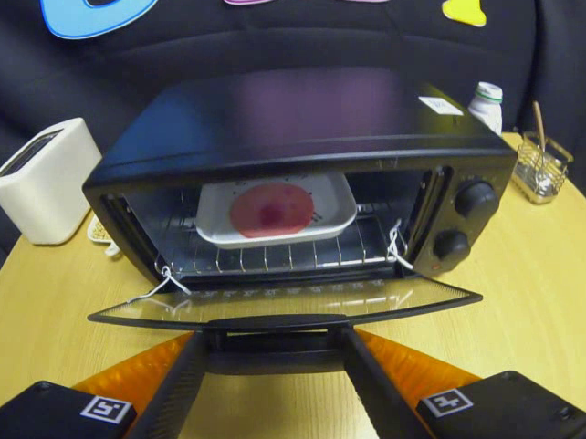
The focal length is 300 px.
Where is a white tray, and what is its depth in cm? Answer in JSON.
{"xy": [324, 218], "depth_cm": 26.1}
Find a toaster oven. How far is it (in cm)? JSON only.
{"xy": [296, 150], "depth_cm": 16.4}
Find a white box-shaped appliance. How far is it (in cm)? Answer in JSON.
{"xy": [45, 182], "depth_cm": 32.9}
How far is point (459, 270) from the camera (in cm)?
29.1
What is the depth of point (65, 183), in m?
0.37
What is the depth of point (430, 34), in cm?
52.2
